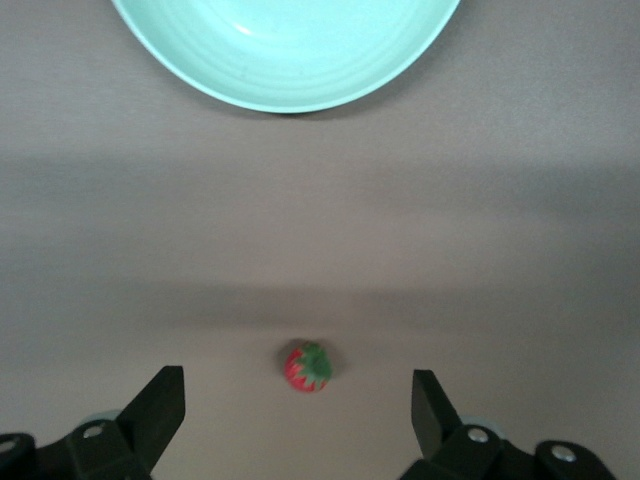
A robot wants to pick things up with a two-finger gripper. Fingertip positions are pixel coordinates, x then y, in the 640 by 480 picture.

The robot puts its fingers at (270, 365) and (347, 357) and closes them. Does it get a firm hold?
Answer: Yes

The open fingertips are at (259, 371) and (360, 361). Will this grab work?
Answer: Yes

